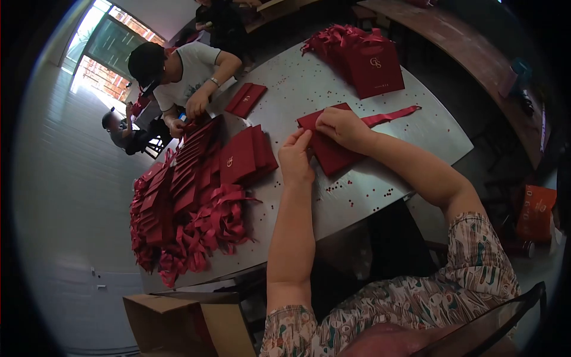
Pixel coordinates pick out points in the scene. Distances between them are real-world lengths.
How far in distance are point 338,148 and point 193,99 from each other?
1.849 feet

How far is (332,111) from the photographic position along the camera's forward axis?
31.9cm

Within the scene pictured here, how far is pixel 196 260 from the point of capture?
0.487m

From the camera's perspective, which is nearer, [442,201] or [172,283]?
[442,201]

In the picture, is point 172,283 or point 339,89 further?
point 172,283

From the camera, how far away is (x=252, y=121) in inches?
21.81

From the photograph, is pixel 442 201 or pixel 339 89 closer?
pixel 442 201

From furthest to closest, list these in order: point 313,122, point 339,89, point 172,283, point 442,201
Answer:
point 172,283 → point 339,89 → point 313,122 → point 442,201

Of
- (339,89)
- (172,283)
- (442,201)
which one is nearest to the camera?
(442,201)

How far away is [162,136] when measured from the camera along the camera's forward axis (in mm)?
1808

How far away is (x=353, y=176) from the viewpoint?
0.389 metres

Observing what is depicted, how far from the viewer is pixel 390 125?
1.216 ft

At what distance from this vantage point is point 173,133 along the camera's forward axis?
25.17 inches

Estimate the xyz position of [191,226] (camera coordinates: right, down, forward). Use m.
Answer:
(-0.308, 0.113, 0.486)

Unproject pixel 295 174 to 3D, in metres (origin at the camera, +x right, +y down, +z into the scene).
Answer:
(0.005, -0.027, 0.340)

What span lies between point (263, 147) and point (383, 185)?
313 mm

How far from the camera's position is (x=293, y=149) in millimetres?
347

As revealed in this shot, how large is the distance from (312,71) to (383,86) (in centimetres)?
24.1

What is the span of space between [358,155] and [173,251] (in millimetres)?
647

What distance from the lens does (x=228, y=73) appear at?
598 mm

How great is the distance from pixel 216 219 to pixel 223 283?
3.797ft

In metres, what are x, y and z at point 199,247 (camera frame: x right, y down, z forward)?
(-0.281, 0.176, 0.483)

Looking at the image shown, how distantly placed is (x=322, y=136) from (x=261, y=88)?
35.4 centimetres
